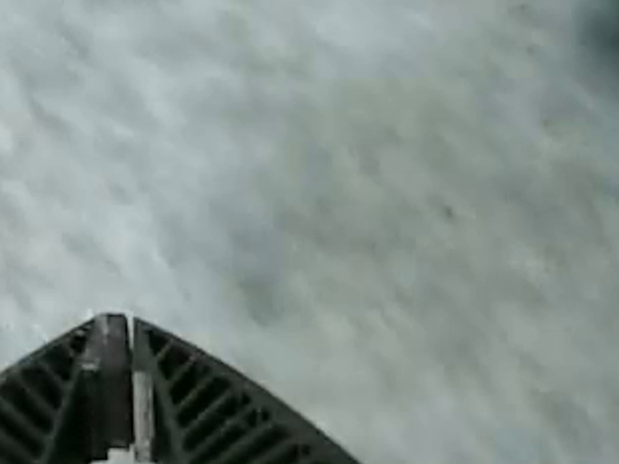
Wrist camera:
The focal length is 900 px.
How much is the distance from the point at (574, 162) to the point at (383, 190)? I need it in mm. about 32 mm
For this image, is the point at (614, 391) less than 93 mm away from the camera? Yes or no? no
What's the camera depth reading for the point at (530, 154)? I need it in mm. about 159 mm
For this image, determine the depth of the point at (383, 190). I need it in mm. about 156 mm
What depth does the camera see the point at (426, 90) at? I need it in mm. about 153 mm
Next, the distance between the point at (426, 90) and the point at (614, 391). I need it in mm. about 64 mm
